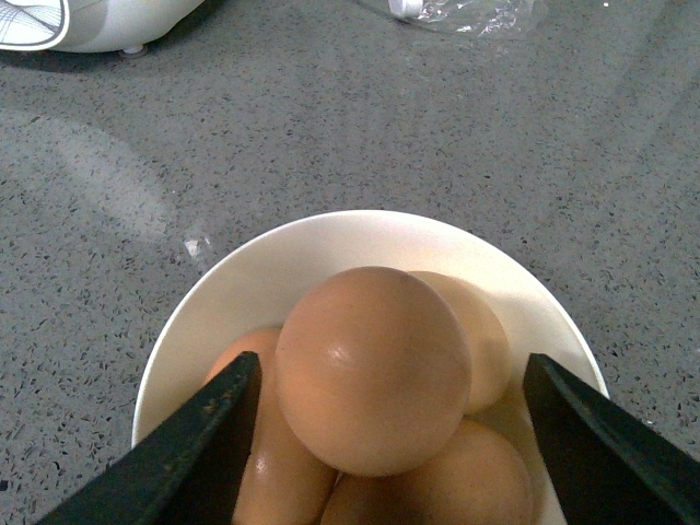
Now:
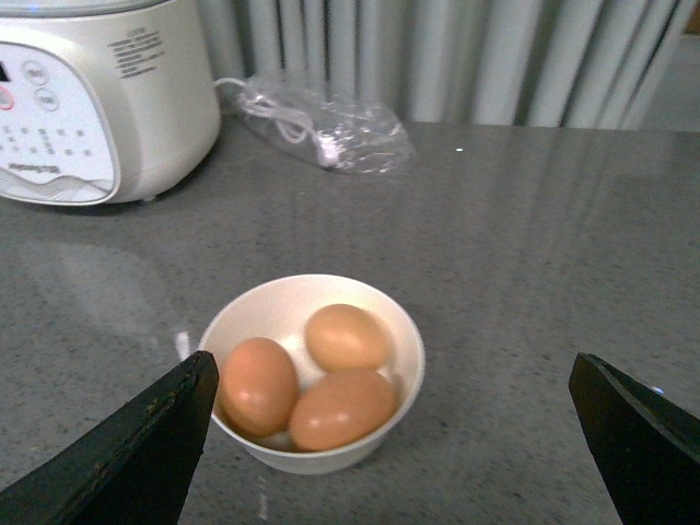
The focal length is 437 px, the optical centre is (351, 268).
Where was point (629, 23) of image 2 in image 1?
out of view
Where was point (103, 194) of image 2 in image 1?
[49, 33]
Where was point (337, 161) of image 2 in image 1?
[421, 8]
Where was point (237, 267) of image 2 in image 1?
[255, 171]
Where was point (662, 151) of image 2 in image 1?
out of view
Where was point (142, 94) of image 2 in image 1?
out of view
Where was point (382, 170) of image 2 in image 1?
[487, 28]
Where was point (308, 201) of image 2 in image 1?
[371, 71]
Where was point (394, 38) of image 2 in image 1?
out of view
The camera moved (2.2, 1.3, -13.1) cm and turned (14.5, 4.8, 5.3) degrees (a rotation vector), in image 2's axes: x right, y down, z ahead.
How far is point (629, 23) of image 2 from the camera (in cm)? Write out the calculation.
Match in image 1: out of view, so can't triangulate
Estimated depth ≈ 49.7 cm
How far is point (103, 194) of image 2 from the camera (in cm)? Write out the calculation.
Match in image 1: (49, 33)
Lens distortion: small
Without the rotation = (49, 33) rotated by (-14.5, -4.8, -5.3) degrees = (7, 179)
Disparity in x = 7 − 103 = -96 px
Pixels from centre = 7 − 351 = -344 px
Depth = (focal length × move right − pixels from centre × move ahead) / disparity = (437 × 2.2 − (-344) × (-13.1)) / (-96) = (961.4 − 4506.4) / (-96) = -3545 / (-96) = 36.9 cm
